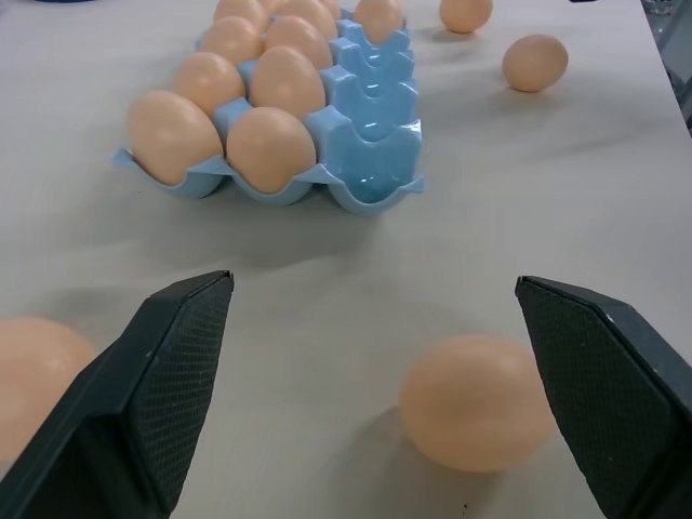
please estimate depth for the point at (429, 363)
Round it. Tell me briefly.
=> The camera is separated from the point at (429, 363) by 5 in.
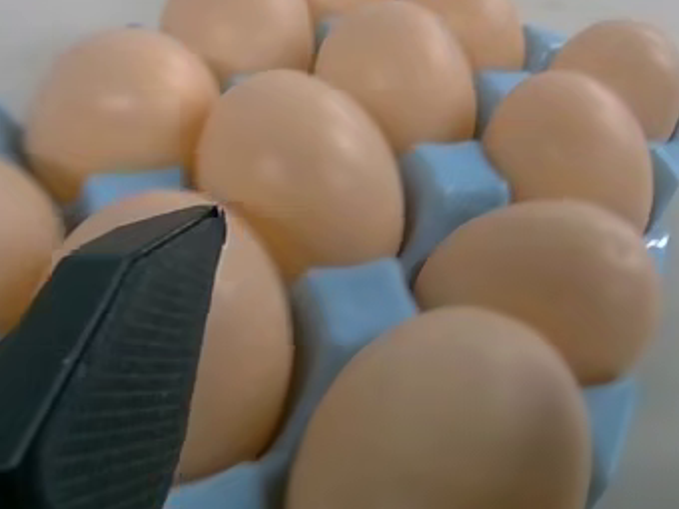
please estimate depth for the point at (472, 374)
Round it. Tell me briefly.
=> The camera is separated from the point at (472, 374) by 4 in.
